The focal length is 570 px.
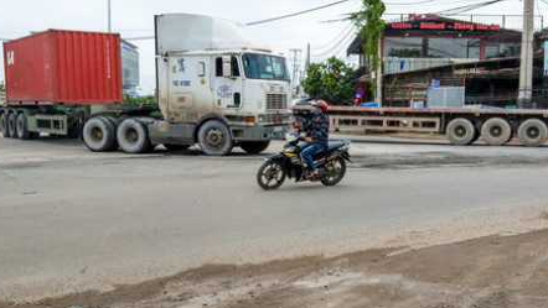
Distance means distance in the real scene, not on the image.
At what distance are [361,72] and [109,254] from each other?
3671cm

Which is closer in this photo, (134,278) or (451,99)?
(134,278)

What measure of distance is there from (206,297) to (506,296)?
7.41ft

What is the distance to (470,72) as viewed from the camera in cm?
2918

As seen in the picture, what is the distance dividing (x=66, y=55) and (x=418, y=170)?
11.9 meters

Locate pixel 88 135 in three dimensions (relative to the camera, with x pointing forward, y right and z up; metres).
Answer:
(17.11, -5.40, 0.54)

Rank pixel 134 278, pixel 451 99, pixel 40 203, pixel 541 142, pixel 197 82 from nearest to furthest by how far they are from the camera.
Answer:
pixel 134 278, pixel 40 203, pixel 197 82, pixel 541 142, pixel 451 99

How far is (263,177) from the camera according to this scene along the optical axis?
928cm

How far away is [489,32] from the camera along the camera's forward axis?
36544 mm

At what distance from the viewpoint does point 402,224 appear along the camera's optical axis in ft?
22.0

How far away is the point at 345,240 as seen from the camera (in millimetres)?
5978

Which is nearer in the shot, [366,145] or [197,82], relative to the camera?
[197,82]

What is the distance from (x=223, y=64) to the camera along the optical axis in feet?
47.4

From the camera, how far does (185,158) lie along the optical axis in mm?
14494

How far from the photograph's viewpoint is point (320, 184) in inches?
389

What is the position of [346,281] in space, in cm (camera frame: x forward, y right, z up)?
(461, 59, -104)

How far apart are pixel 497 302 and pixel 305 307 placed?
1404 millimetres

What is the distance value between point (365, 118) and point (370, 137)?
8.23ft

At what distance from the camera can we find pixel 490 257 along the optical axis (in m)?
5.20

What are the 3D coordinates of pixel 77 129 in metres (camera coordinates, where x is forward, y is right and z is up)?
(20.01, -6.69, 0.85)

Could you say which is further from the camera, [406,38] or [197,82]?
[406,38]

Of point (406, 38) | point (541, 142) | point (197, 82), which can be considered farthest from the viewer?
point (406, 38)

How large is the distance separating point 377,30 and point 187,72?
691 inches
